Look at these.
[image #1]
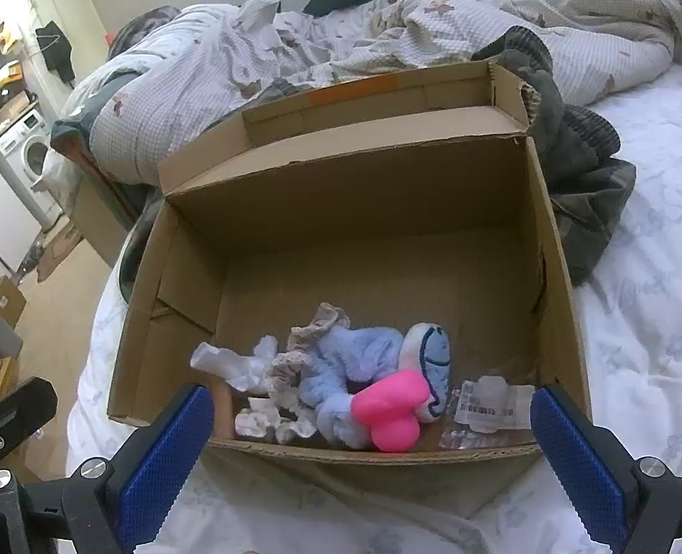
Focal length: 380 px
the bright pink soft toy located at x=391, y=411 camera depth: 20.0cm
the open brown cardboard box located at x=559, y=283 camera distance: 17.5cm
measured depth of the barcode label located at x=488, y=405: 22.9cm
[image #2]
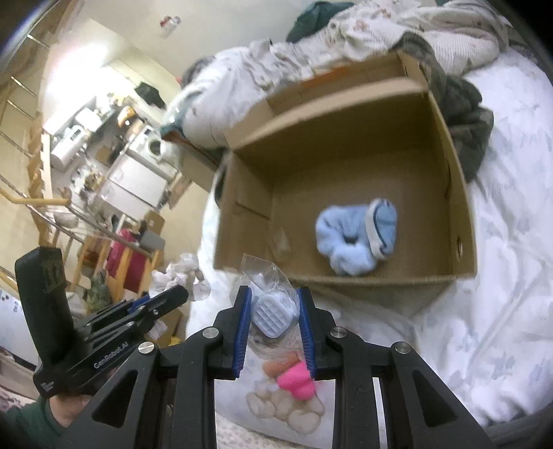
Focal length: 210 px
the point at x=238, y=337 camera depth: 8.0cm
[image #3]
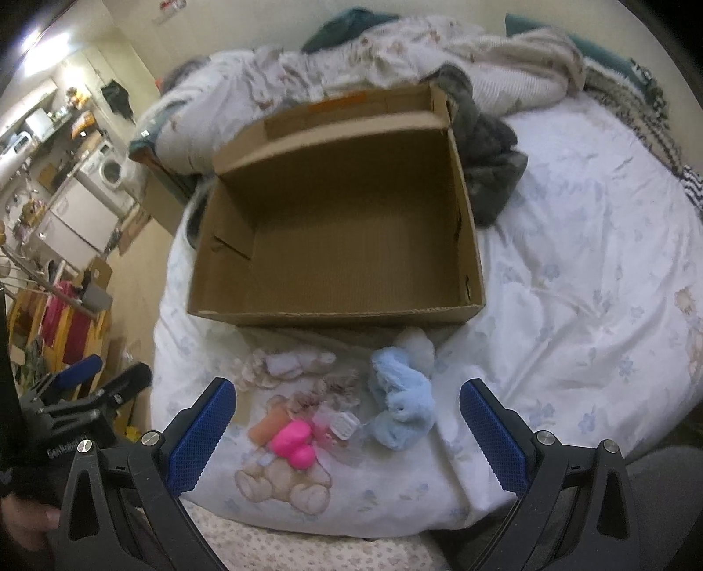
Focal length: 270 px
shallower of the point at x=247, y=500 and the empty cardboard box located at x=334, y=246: the point at x=247, y=500
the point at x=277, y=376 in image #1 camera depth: 26.2cm
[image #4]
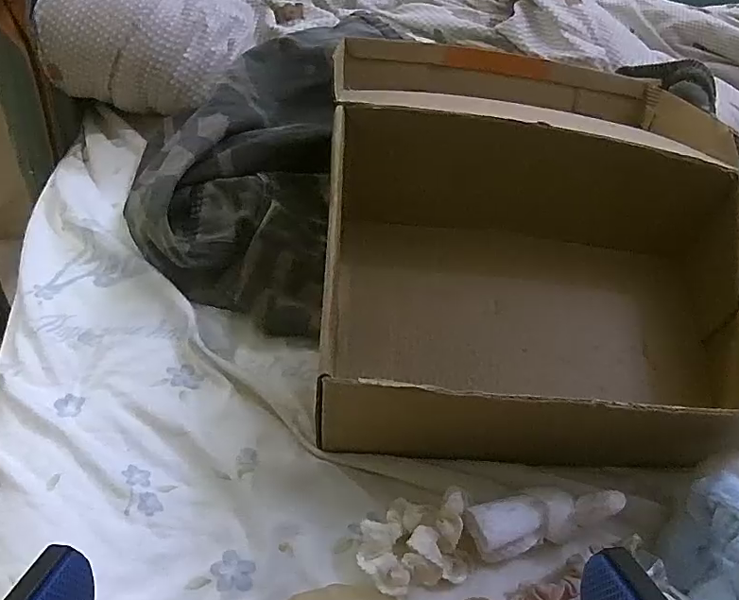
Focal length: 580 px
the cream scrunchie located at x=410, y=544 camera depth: 25.1cm
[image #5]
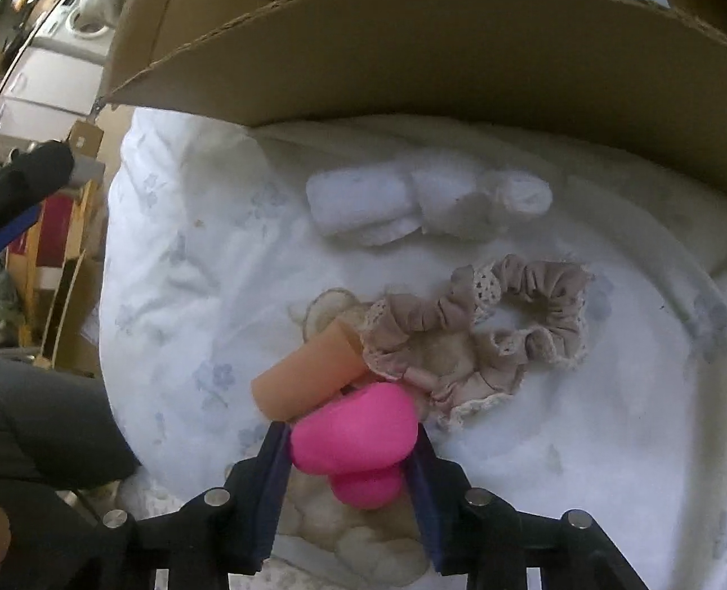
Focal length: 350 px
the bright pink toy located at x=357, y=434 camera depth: 9.6cm
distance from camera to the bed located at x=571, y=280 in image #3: 23.6cm
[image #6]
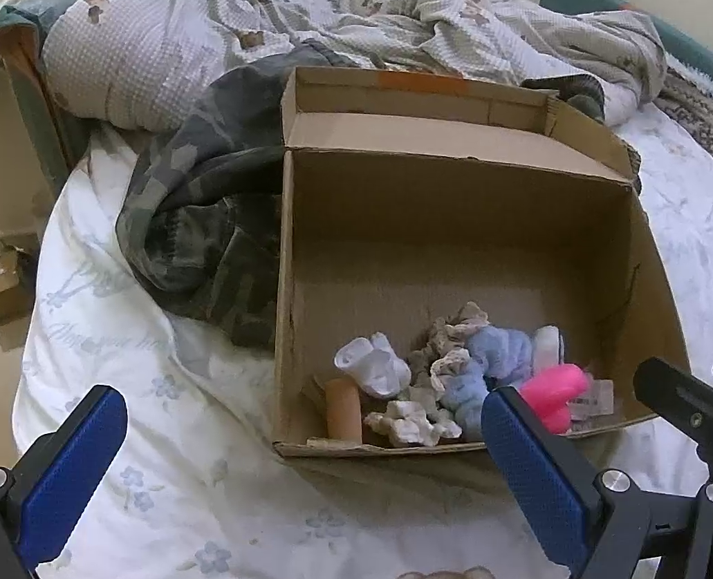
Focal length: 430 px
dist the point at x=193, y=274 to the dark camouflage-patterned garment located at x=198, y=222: 4.5cm
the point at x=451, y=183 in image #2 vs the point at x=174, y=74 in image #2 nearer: the point at x=451, y=183 in image #2
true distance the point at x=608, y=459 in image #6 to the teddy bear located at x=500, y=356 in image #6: 13.9cm
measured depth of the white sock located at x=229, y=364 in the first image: 27.0cm
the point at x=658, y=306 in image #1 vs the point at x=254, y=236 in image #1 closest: the point at x=658, y=306 in image #1
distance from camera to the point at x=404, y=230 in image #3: 31.2cm
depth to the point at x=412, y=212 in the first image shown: 29.1cm
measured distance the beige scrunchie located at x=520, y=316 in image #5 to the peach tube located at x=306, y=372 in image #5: 8.3cm
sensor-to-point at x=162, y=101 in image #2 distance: 247.7cm
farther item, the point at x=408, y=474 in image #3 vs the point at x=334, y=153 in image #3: the point at x=334, y=153 in image #3
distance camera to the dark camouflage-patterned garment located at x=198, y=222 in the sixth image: 32.3cm
